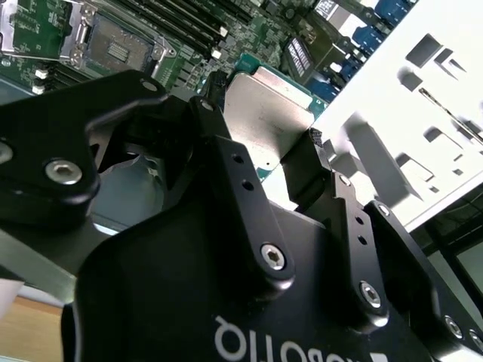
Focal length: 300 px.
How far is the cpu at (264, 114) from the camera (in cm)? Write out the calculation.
Real span ≈ 4.7 cm
Edges: (229, 85), (295, 141)
Span in the image = √((295 - 229)² + (141 - 85)²) = 87 px
Distance = focal length × real span / span in the image = 300 × 4.7 / 87 = 16.2 cm
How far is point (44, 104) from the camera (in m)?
0.076
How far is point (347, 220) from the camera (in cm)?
9.8
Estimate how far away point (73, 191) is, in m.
0.062
